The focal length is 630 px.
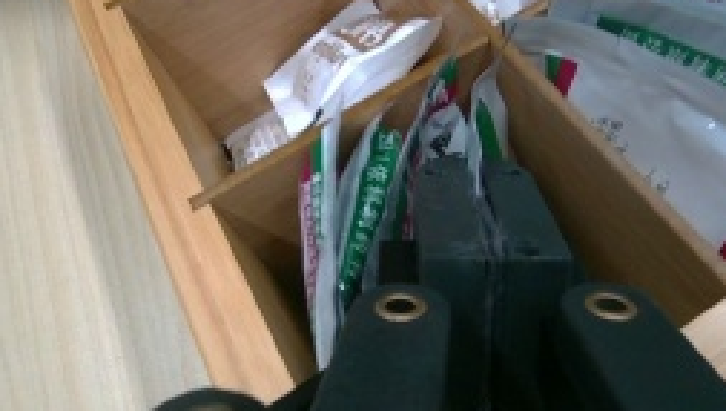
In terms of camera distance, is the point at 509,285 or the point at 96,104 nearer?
the point at 509,285

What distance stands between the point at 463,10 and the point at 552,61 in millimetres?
23

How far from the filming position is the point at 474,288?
0.079 metres

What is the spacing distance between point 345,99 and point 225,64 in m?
0.060

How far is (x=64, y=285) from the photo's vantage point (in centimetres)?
21.4

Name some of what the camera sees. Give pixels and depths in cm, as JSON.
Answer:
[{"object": "green-and-white tea sachets", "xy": [360, 202], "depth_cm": 9.9}, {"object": "single white sachet", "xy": [342, 56], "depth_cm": 16.0}]

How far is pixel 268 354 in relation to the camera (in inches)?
4.25

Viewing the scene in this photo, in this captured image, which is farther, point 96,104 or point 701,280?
point 96,104

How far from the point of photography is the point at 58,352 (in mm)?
203

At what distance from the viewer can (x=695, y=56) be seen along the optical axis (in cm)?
11.8

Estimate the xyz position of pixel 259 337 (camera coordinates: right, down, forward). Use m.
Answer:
(-0.017, 0.022, 0.110)

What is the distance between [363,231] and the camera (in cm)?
9.8

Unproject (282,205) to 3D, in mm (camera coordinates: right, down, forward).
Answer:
(-17, 0, 137)

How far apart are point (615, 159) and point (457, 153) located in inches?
1.16

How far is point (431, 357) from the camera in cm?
6.3

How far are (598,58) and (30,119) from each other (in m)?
0.223

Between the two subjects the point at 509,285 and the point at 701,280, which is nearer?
the point at 509,285

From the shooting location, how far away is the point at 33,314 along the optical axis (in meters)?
0.211
